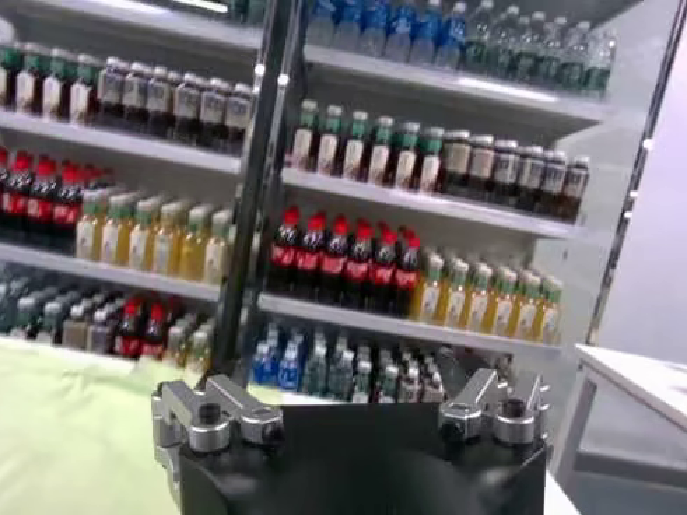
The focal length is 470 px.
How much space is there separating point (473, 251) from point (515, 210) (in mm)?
320

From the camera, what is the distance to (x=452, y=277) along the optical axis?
132.1cm

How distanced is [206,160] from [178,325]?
0.49 metres

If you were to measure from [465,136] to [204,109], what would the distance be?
2.388ft

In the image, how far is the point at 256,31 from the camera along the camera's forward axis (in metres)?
1.26

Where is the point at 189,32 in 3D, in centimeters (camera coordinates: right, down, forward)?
(-42.0, -61.2, 125.7)

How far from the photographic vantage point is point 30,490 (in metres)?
0.35

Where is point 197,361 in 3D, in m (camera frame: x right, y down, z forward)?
(-0.417, 0.298, 1.315)

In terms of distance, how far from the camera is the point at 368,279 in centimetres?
132.7

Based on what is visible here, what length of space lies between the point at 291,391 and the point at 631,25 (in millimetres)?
1403

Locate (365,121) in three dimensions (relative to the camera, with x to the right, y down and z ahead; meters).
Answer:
(0.062, -0.380, 1.300)

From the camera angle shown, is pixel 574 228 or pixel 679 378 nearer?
pixel 679 378

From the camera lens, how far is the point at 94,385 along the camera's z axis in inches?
20.12

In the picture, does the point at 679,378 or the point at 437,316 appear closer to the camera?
the point at 679,378

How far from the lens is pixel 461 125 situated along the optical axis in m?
1.54

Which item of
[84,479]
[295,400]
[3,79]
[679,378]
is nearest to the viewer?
[84,479]

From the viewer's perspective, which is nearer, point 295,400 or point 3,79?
point 295,400

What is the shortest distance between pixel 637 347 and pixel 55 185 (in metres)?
2.27

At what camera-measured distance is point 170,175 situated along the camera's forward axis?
4.998ft

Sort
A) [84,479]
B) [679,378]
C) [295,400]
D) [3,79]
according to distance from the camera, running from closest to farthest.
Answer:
[84,479], [295,400], [679,378], [3,79]

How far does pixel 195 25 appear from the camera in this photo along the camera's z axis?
49.47 inches

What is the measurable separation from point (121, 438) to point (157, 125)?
41.42 inches

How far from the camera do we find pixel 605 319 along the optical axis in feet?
6.53
